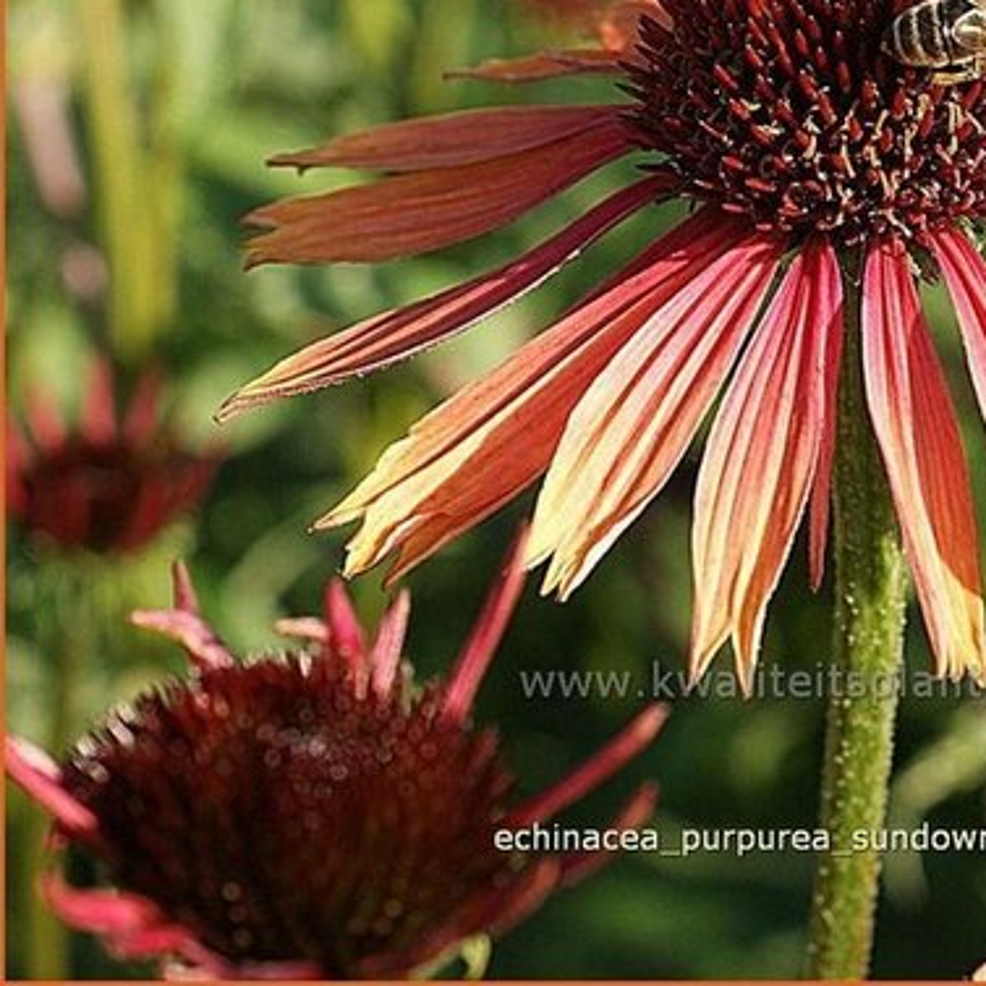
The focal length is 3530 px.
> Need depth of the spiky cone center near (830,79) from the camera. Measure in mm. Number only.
266
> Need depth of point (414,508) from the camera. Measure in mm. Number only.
250
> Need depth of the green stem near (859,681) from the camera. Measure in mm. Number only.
251
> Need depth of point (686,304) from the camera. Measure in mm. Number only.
262
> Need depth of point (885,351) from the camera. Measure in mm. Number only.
255
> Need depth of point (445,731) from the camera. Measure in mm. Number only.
265
